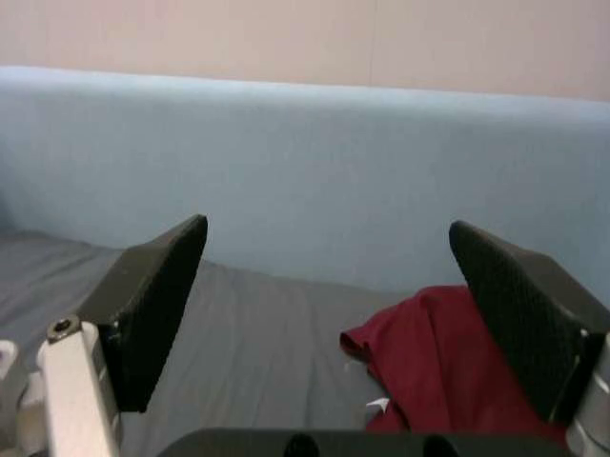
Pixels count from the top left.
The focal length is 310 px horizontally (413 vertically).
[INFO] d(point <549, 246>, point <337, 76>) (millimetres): 596
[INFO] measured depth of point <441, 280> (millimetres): 760
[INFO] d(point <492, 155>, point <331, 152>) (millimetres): 362
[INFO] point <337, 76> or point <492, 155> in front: point <492, 155>
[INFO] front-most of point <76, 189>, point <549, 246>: point <549, 246>
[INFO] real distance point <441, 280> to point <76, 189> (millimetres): 1003
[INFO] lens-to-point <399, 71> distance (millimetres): 805
